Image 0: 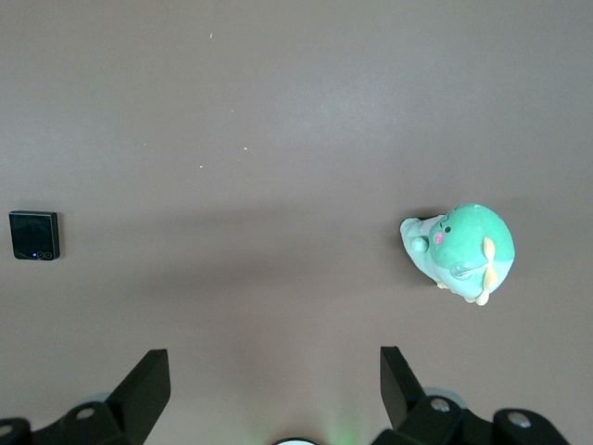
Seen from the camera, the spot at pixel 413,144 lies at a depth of 585 millimetres.
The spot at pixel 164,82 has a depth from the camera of 571 millimetres.
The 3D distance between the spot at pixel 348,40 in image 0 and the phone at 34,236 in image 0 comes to 615 millimetres.
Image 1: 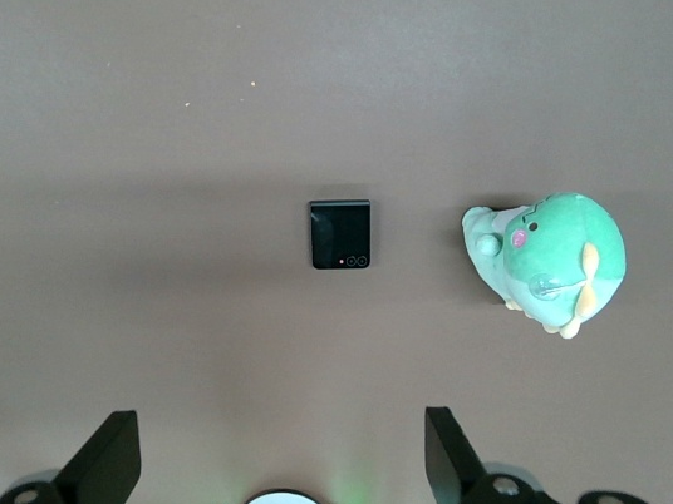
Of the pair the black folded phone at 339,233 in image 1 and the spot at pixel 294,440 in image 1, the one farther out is the spot at pixel 294,440 in image 1.
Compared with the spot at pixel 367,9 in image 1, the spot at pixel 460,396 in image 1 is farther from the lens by 139 millimetres.
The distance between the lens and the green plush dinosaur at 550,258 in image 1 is 425 millimetres.
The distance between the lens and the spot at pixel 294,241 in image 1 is 597 millimetres.
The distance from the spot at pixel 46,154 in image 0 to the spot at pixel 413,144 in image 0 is 610 millimetres.
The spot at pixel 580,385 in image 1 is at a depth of 655 millimetres.
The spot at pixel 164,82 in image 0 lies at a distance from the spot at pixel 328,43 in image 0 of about 268 millimetres.
